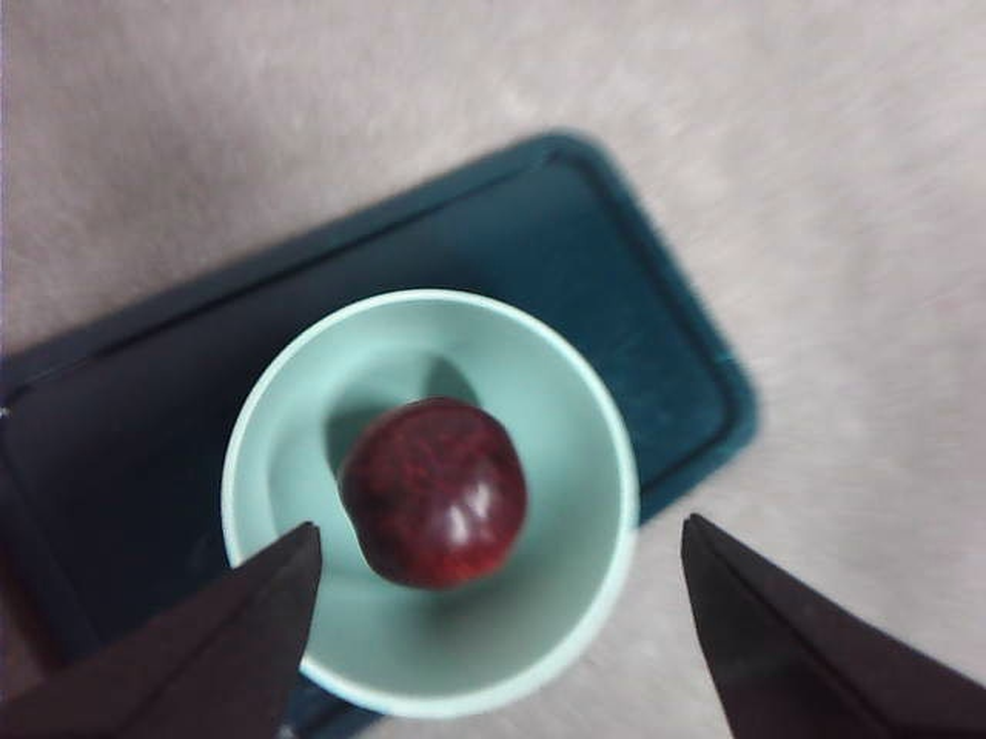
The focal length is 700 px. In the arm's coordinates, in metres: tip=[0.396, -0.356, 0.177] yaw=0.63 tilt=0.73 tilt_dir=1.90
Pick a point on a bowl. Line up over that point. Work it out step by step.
Bowl: at (372, 373)
Where the gripper would land: (432, 567)
Gap right in the picture ~ -0.019 m
Gap up in the picture ~ 0.069 m
Picture right, in the arm's axes = (cos(yaw), sin(yaw)) = (cos(0.63), sin(0.63)) = (0.808, 0.589)
Picture up, in the arm's axes = (-sin(yaw), cos(yaw)) = (-0.589, 0.808)
Move = gap right * picture right + gap up * picture up = -0.019 * (0.808, 0.589) + 0.069 * (-0.589, 0.808) = (-0.056, 0.045) m
Target = tip + move = (0.396, -0.356) + (-0.056, 0.045) = (0.340, -0.311) m
Length of the move = sqrt((-0.056)**2 + 0.045**2) = 0.072 m
Lined up to begin with (within 0.02 m)? 0.072 >= 0.02, so no
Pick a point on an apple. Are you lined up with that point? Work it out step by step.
Apple: at (433, 488)
Where the gripper would land: (432, 567)
Gap right in the picture ~ -0.001 m
Gap up in the picture ~ 0.023 m
Picture right, in the arm's axes = (cos(yaw), sin(yaw)) = (cos(0.63), sin(0.63)) = (0.808, 0.589)
Picture up, in the arm's axes = (-sin(yaw), cos(yaw)) = (-0.589, 0.808)
Move = gap right * picture right + gap up * picture up = -0.001 * (0.808, 0.589) + 0.023 * (-0.589, 0.808) = (-0.014, 0.018) m
Target = tip + move = (0.396, -0.356) + (-0.014, 0.018) = (0.382, -0.338) m
Length of the move = sqrt((-0.014)**2 + 0.018**2) = 0.023 m
Lined up (within 0.02 m)? 0.023 >= 0.02, so no
